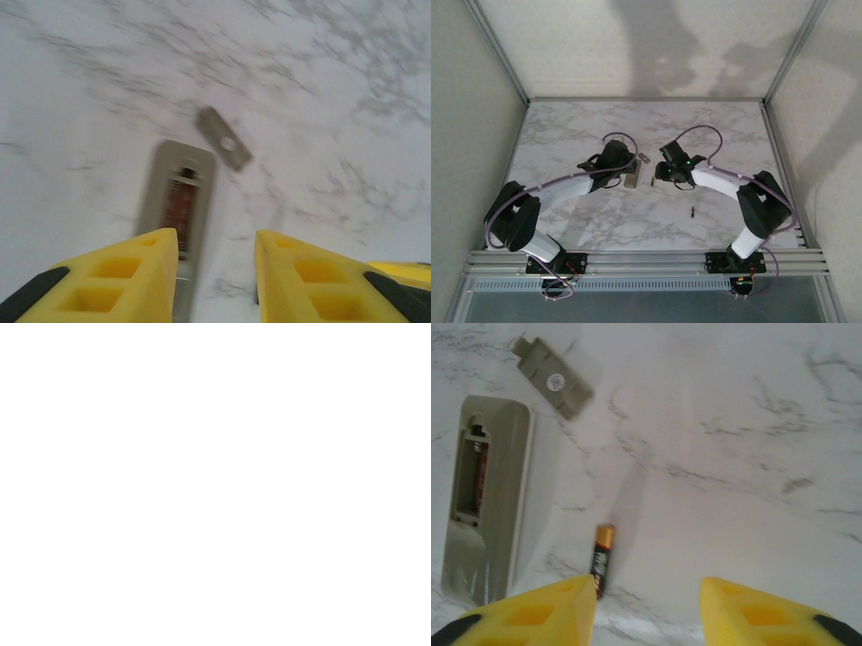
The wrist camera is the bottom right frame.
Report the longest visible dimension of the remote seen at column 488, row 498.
12.4 cm.
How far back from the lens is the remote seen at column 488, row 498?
15.4 cm.
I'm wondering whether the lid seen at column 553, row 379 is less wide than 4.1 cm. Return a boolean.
True
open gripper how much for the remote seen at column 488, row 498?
4.2 cm.
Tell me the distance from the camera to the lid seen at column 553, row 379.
16.2 cm.
